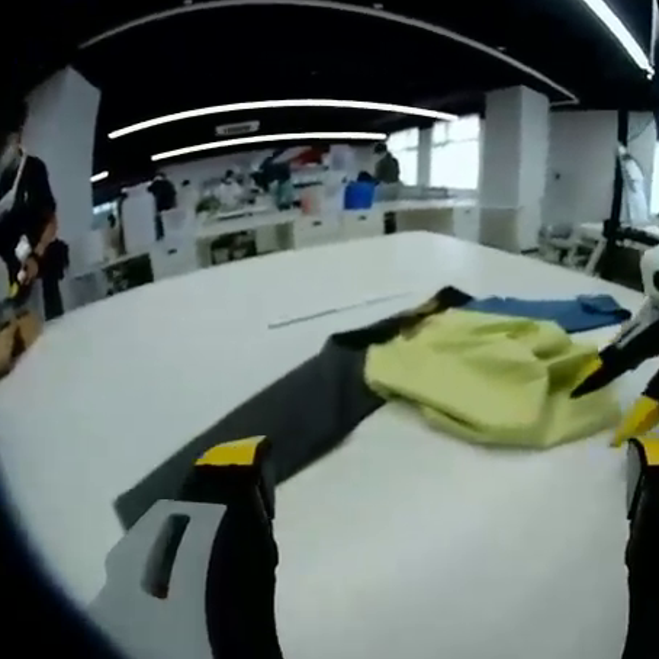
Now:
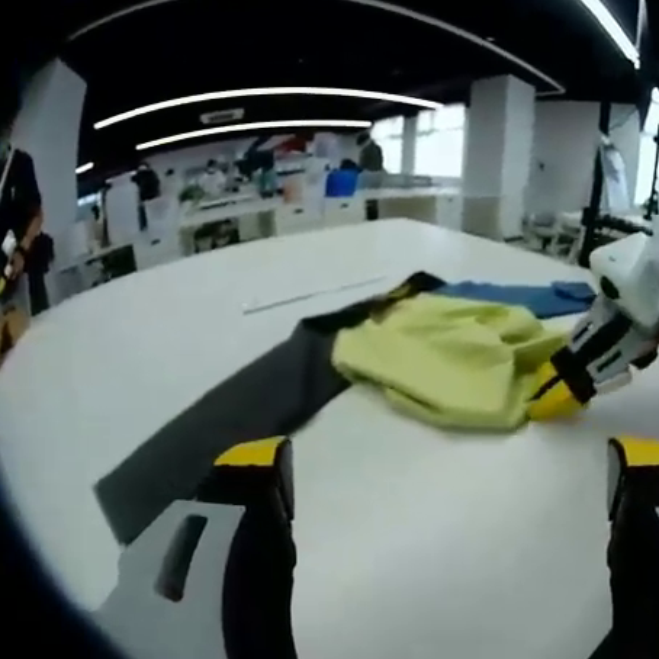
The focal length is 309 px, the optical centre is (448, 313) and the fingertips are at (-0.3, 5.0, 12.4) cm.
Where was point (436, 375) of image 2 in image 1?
[470, 391]
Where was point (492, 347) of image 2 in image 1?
[526, 363]
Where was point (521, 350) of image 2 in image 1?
[554, 366]
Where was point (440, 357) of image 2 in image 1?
[473, 374]
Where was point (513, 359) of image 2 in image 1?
[547, 375]
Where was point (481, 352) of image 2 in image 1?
[515, 368]
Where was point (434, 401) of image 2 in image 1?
[470, 418]
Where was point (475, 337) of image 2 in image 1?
[508, 353]
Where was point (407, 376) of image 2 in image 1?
[441, 393]
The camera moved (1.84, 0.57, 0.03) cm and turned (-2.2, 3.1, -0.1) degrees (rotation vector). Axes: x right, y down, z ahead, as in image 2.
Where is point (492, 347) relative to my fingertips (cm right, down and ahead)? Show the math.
Same point in image 1: (526, 363)
Lens distortion: too large to triangulate
Depth by eye ≈ 31.7 cm
Right of the camera = (x - centre x) * depth / focal length = (492 - 448) * 31.7 / 309 = 4.5 cm
Down from the camera = (y - centre y) * depth / focal length = (347 - 313) * 31.7 / 309 = 3.5 cm
Offset = (right, down, depth) - fingertips = (4.5, 3.5, 31.7) - (-0.3, 5.0, 12.4) = (4.8, -1.5, 19.3) cm
Is that point where the fingertips would close? no
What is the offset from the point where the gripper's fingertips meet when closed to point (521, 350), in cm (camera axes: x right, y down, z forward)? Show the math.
Same point in image 1: (554, 366)
Lens distortion: too large to triangulate
Depth by eye ≈ 32.0 cm
Right of the camera ≈ 7.8 cm
Down from the camera ≈ 4.0 cm
Offset = (right, down, depth) - fingertips = (7.8, 4.0, 32.0) - (-0.3, 5.0, 12.4) = (8.1, -1.0, 19.6) cm
Is that point where the fingertips would close? no
